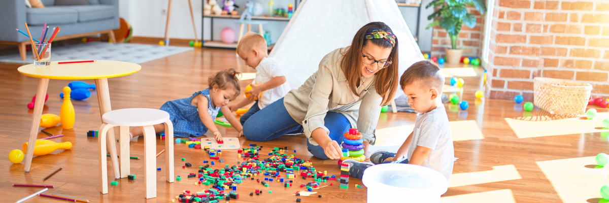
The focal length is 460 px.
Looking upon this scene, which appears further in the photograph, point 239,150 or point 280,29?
point 280,29

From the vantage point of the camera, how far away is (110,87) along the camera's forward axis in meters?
3.53

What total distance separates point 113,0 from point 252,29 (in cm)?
181

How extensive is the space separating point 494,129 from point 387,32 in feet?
4.49

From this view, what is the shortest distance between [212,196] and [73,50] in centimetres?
430

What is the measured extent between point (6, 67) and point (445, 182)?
419 cm

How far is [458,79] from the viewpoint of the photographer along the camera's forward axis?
13.4ft

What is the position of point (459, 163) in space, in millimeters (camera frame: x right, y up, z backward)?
(712, -284, -2123)

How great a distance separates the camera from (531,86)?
3.53 m

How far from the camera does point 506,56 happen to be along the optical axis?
3512mm

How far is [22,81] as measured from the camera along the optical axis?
3.60 m

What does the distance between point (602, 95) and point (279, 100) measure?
260 cm

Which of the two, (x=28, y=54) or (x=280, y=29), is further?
(x=280, y=29)

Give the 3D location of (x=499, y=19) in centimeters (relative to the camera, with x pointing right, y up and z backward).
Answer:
(147, 62, -346)

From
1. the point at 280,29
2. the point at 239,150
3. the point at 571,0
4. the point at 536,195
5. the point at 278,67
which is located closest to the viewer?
the point at 536,195

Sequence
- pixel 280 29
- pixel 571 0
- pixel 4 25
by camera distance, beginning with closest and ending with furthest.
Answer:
1. pixel 571 0
2. pixel 4 25
3. pixel 280 29

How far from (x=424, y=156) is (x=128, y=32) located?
5548 millimetres

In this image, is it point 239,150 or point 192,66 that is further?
point 192,66

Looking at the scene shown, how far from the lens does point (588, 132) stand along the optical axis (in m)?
2.69

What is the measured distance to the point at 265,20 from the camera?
6.23 meters

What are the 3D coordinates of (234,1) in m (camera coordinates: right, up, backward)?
(-0.96, 1.36, -6.26)

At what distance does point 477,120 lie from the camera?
9.64ft

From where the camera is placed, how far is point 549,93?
3.06 meters
